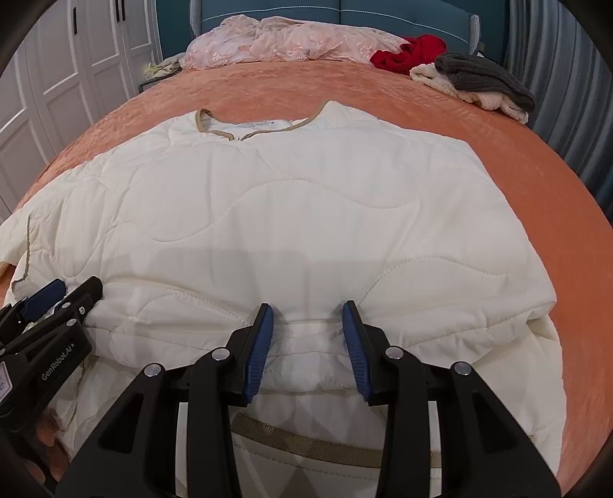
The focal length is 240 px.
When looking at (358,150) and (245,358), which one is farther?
(358,150)

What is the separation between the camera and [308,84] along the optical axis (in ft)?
1.455

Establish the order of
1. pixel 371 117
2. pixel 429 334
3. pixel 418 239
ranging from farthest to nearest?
pixel 371 117, pixel 418 239, pixel 429 334

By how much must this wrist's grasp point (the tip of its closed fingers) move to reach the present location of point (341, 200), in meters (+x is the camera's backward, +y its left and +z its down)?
(-0.010, -0.020, -0.065)

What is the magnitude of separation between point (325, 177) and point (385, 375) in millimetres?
122

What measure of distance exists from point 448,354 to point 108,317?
0.615 ft

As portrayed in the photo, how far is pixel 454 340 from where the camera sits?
9.2 centimetres

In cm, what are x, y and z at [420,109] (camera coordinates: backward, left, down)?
(-37.5, -23.2, -28.2)

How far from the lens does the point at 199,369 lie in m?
0.064

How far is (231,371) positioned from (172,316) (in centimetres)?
5.8

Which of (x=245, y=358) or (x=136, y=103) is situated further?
(x=136, y=103)

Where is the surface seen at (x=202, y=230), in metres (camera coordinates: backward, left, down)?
(-0.128, 0.060, -0.011)

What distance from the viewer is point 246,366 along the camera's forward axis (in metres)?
0.070

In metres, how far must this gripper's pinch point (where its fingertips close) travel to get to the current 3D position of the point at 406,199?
0.094

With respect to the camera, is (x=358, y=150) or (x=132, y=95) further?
(x=132, y=95)

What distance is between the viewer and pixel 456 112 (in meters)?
0.420

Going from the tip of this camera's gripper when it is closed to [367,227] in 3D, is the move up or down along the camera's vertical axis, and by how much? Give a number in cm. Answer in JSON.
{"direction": "up", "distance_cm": 4.9}

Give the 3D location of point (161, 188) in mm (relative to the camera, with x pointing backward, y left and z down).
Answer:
(-152, 110, -46)

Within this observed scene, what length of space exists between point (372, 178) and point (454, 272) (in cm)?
8.1

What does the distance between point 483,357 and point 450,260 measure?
2.28 inches

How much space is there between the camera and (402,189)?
0.145 meters

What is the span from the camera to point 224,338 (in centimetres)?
10.0

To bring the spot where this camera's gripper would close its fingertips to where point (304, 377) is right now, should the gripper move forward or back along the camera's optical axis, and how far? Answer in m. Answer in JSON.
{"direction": "back", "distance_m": 0.040}

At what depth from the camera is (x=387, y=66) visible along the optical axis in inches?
28.40

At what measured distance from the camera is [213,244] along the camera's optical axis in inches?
4.92

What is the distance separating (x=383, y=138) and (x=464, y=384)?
197 mm

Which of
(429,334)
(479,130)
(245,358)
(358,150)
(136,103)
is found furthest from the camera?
(136,103)
